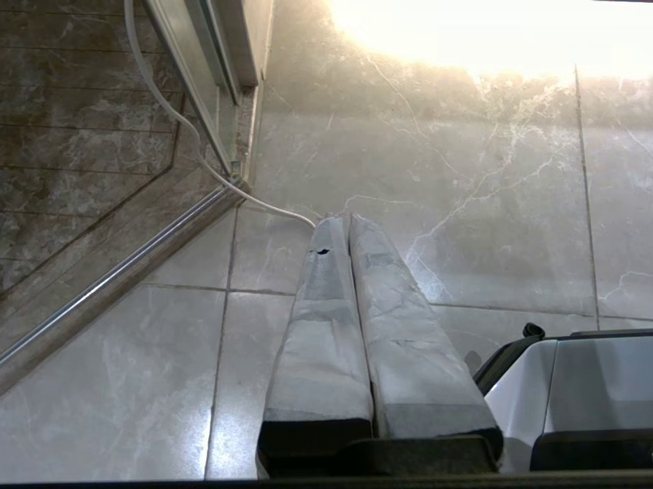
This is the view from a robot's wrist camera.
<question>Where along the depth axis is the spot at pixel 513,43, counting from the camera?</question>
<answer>32.5 inches</answer>
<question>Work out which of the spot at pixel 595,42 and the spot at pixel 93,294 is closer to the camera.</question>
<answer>the spot at pixel 93,294</answer>
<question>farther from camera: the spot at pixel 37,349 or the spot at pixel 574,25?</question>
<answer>the spot at pixel 574,25</answer>
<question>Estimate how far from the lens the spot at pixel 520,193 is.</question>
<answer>29.4 inches</answer>
